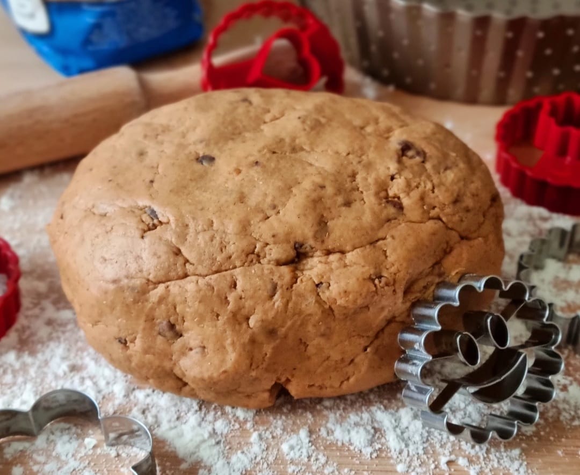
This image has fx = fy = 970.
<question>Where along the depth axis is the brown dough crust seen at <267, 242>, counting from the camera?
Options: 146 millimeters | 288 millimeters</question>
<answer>288 millimeters</answer>
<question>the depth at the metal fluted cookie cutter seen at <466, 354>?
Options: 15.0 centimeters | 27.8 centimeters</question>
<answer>27.8 centimeters</answer>
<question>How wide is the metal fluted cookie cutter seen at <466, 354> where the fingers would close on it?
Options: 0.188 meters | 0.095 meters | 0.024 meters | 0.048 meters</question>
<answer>0.048 meters</answer>
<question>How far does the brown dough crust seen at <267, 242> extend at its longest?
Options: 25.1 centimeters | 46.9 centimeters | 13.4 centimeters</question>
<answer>13.4 centimeters</answer>
